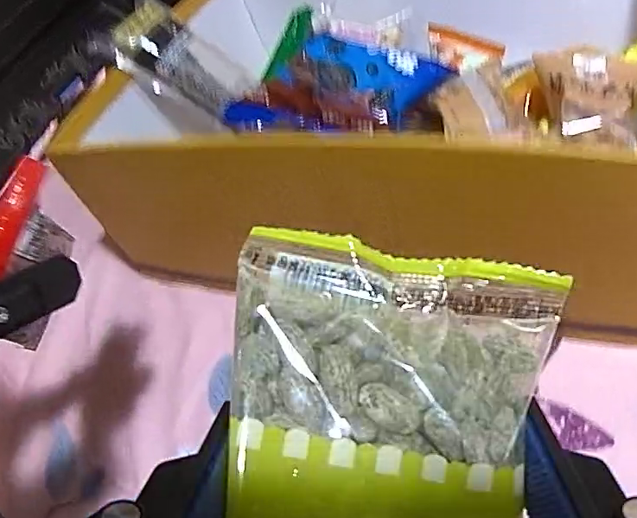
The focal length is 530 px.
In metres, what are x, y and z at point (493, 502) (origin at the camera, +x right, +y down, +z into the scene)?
(0.035, 0.050, 0.097)

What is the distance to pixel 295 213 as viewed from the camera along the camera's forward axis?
0.227 m

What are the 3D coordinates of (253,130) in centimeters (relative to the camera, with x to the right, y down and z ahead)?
(-3.4, -6.6, 26.6)

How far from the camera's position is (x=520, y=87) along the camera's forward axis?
0.287 meters

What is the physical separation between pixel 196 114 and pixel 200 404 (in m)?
0.213

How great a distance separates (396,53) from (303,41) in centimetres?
5.4

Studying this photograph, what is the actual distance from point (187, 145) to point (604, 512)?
0.650 ft

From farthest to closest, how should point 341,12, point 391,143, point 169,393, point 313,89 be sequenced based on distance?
point 341,12, point 169,393, point 313,89, point 391,143

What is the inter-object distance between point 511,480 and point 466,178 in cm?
10.5

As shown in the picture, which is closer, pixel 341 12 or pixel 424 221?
pixel 424 221

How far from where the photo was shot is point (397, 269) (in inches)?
4.61

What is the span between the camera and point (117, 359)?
32.1cm

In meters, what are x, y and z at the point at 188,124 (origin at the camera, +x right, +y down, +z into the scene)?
(-0.097, -0.098, 0.375)

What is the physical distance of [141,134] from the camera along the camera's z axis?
13.22 inches

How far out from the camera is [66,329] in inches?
13.91

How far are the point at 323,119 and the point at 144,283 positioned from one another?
17.7 centimetres

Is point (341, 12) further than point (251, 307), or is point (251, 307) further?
point (341, 12)

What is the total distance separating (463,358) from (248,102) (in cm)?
20.5

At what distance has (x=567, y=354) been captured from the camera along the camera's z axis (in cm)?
22.9

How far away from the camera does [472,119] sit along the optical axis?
0.265m

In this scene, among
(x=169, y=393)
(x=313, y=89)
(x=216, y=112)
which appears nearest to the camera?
(x=313, y=89)

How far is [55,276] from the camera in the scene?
173 millimetres
